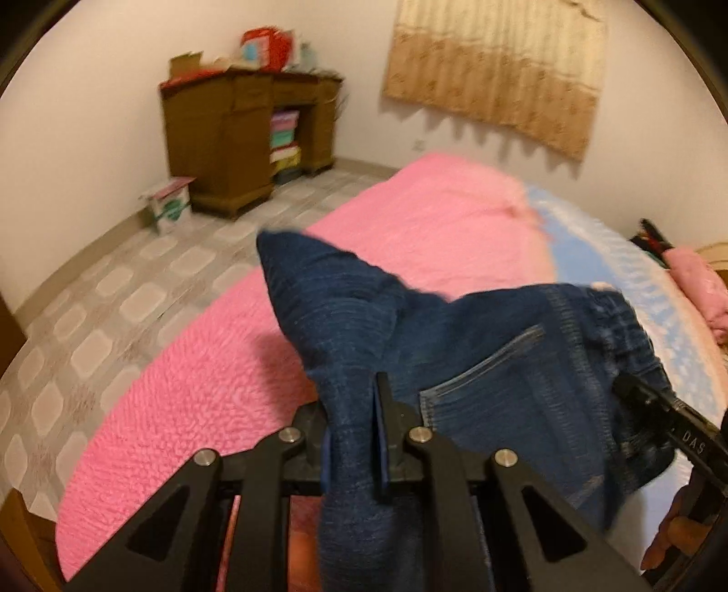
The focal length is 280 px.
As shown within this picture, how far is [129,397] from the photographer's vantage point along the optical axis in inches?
5.89

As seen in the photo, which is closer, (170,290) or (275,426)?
(275,426)

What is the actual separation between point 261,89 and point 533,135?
1579 millimetres

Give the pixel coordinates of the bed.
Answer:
(218, 373)

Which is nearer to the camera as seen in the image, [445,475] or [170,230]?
[445,475]

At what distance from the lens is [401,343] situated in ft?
0.564

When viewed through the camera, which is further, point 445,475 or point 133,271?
point 133,271

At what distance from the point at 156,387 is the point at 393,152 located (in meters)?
2.027

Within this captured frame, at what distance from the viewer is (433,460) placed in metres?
0.066

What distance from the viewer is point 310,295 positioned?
0.153 m

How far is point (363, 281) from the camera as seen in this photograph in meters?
0.170

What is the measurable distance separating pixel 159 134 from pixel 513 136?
82.22 inches

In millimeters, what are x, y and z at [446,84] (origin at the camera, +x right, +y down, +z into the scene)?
(565, -1417, 1241)

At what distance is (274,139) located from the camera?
1.293 meters

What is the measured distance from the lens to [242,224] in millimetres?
1197

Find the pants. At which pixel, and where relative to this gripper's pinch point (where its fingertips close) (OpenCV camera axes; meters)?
(478, 364), offset (0.086, 0.002, 0.048)

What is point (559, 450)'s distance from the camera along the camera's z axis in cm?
14.0

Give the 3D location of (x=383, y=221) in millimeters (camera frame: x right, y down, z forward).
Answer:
(34, -112, 337)

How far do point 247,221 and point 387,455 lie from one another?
1345 mm
